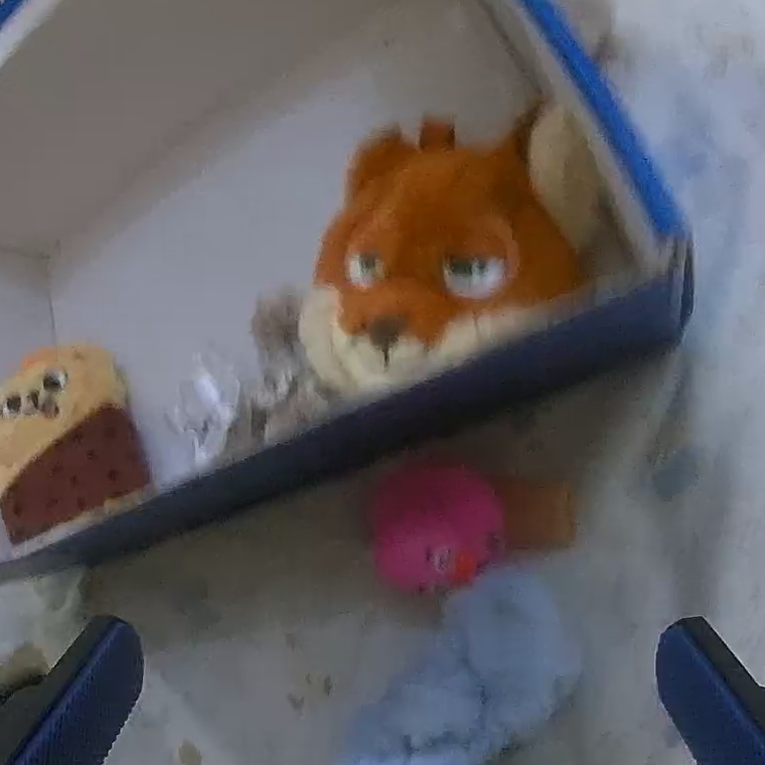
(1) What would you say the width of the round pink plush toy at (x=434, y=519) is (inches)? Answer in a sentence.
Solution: Width-wise, the round pink plush toy at (x=434, y=519) comes in at 1.7 in.
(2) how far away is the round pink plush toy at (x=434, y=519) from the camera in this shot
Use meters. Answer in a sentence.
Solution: From the viewpoint of this photo, the round pink plush toy at (x=434, y=519) is 0.189 m away.
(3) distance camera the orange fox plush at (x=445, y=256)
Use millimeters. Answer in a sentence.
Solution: In camera coordinates, the orange fox plush at (x=445, y=256) has a depth of 186 mm.
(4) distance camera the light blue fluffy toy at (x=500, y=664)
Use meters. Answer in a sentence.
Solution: From the lens, the light blue fluffy toy at (x=500, y=664) is about 0.170 m away.
